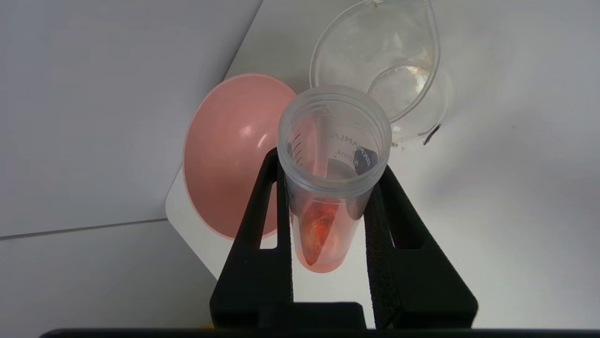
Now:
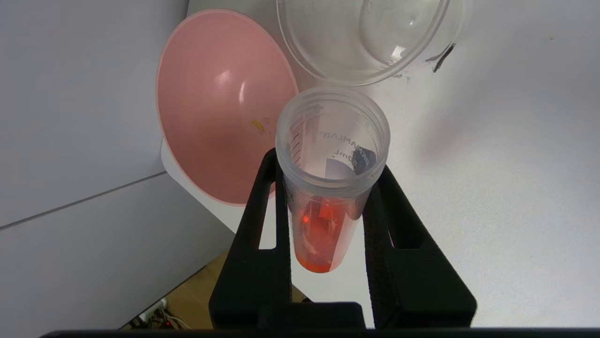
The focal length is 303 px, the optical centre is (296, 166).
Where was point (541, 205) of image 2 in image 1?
[519, 267]
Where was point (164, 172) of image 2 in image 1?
[164, 219]
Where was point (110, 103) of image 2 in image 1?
[140, 142]
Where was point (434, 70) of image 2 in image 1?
[424, 143]
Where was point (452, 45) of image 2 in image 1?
[438, 125]
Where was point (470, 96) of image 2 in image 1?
[454, 166]
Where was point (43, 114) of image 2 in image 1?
[84, 138]
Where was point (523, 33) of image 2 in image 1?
[492, 120]
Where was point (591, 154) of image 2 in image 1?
[555, 221]
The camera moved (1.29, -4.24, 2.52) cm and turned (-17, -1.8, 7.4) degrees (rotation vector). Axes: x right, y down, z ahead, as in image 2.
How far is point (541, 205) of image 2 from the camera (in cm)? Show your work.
In image 1: (519, 267)
Lens distortion: small
With the camera's turn undone = (519, 267) rotated by (17, 1.8, -7.4) degrees = (530, 146)
Parallax in y = 146 - 205 = -59 px
Pixels from centre = 146 - 166 = -20 px
Depth = (focal length * move down - pixels from centre * move ahead) / parallax = (303 * (-4.24) - (-20) * 2.52) / (-59) = (-1284.72 - (-50.4)) / (-59) = -1234.32 / (-59) = 20.9 cm
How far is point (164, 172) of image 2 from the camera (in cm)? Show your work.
In image 1: (164, 219)
Lens distortion: small
With the camera's turn undone = (164, 219) rotated by (17, 1.8, -7.4) degrees = (179, 144)
Parallax in y = 144 - 172 = -28 px
Pixels from centre = 144 - 166 = -22 px
Depth = (focal length * move down - pixels from centre * move ahead) / parallax = (303 * (-4.24) - (-22) * 2.52) / (-28) = (-1284.72 - (-55.44)) / (-28) = -1229.28 / (-28) = 43.9 cm
